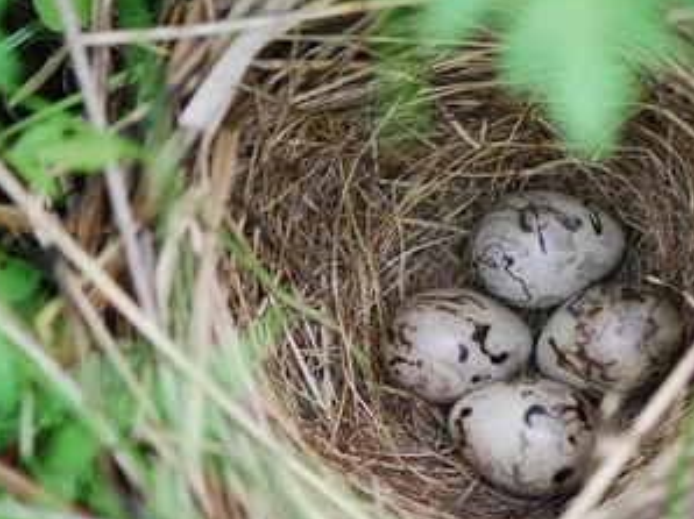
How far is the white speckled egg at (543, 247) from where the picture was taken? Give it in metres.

0.244 metres

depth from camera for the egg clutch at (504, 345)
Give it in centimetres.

24.7 centimetres

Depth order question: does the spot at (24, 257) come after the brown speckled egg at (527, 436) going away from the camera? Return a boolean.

False

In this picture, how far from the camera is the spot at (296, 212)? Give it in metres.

0.225 metres

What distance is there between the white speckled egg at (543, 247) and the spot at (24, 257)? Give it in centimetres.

7.9 centimetres

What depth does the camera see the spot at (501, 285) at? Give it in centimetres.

25.2 centimetres

